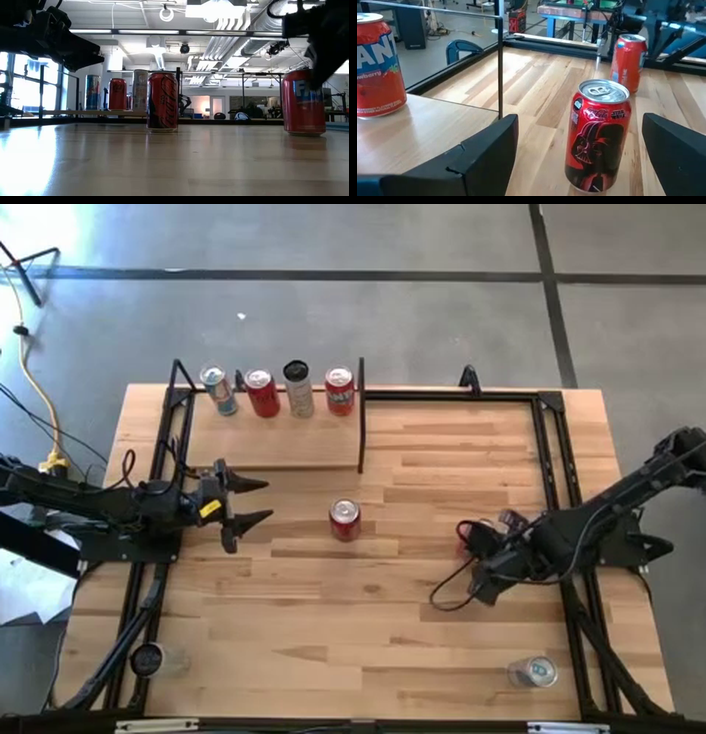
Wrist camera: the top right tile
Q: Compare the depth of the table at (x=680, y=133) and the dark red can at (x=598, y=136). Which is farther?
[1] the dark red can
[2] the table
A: [1] the dark red can
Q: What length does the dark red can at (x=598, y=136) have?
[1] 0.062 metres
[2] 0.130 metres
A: [2] 0.130 metres
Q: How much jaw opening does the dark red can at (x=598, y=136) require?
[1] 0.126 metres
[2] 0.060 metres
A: [2] 0.060 metres
